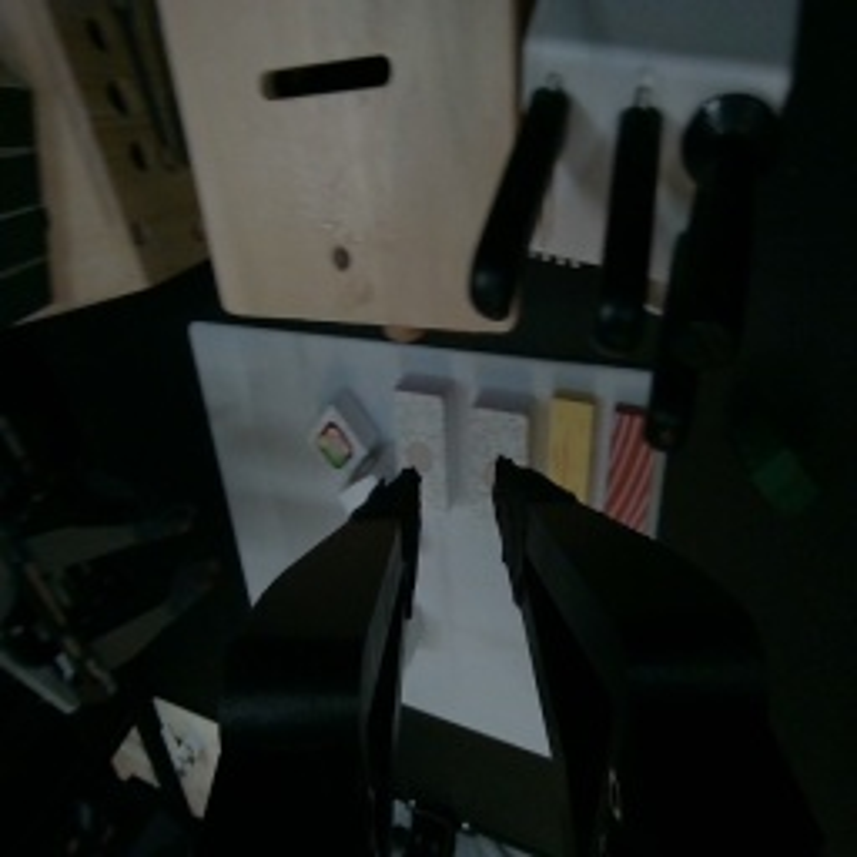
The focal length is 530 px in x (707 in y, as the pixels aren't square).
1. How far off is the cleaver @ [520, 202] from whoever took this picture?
Approximately 5.5 inches.
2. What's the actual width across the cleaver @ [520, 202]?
0.4 inches, roughly.
